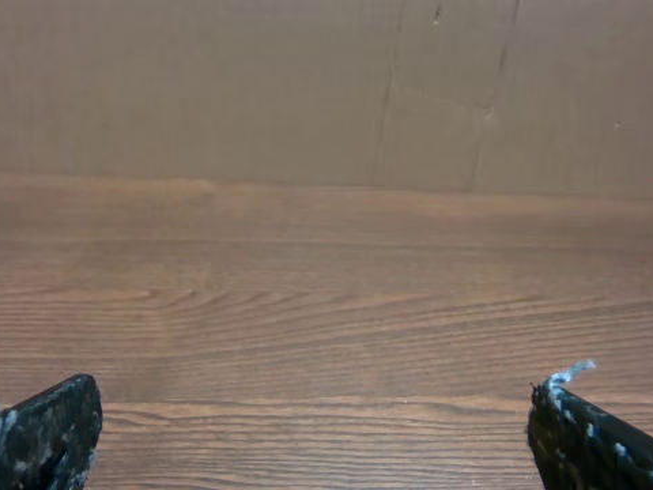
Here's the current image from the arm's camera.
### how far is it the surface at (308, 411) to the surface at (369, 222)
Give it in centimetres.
29.0 cm

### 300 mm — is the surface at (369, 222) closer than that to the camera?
Nope

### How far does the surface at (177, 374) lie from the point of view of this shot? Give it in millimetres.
307 mm

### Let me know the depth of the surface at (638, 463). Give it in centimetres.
6.5 cm

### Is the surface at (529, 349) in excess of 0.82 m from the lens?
Nope

